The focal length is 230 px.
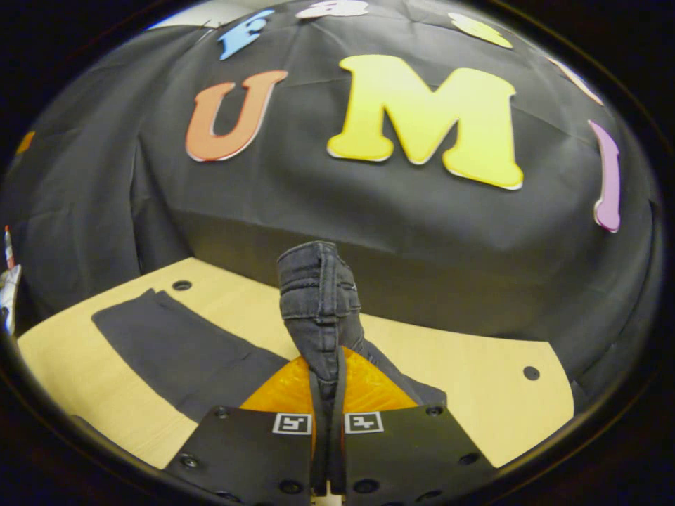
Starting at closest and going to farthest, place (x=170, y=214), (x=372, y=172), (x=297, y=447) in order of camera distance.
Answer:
(x=297, y=447) → (x=372, y=172) → (x=170, y=214)

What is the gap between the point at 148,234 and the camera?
540mm

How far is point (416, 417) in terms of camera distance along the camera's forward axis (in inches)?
2.11

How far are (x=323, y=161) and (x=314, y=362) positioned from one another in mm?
360

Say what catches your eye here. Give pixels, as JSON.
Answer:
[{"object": "jeans", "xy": [183, 351]}, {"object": "table", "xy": [472, 393]}]

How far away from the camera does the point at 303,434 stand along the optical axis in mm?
46

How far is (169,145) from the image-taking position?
441 mm

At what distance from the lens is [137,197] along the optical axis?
1.579 feet

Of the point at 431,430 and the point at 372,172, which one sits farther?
the point at 372,172

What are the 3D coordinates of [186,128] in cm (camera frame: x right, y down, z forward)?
(-37.8, -38.7, 42.7)

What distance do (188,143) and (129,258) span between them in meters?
0.482

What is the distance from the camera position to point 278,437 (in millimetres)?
44

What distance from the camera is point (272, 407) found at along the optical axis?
2.54 inches

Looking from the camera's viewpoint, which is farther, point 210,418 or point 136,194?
point 136,194

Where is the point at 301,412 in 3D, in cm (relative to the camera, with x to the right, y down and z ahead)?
(-1.2, 6.4, 6.4)

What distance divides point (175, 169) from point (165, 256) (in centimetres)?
31.3

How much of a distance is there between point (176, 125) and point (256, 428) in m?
0.714

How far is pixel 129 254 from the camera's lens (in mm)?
542
